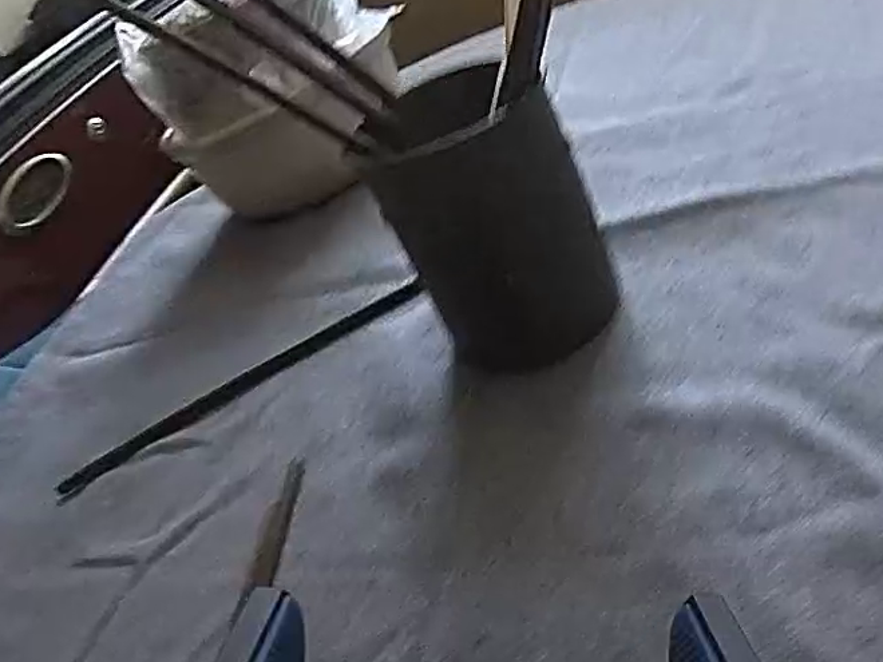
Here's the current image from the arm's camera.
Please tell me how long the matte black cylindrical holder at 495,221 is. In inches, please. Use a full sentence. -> Based on the photo, the length of the matte black cylindrical holder at 495,221 is estimated at 4.9 inches.
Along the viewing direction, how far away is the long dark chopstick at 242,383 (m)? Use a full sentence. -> Seen from the camera, the long dark chopstick at 242,383 lies at a depth of 0.406 metres.
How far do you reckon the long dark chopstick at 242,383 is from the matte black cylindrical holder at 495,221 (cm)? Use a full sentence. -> The real-world distance between the long dark chopstick at 242,383 and the matte black cylindrical holder at 495,221 is approximately 18.3 centimetres.
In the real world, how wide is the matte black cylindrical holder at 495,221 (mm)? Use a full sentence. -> A gripper closing on the matte black cylindrical holder at 495,221 needs an opening of about 69 millimetres.
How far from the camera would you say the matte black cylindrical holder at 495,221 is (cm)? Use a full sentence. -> The depth of the matte black cylindrical holder at 495,221 is 28.5 centimetres.
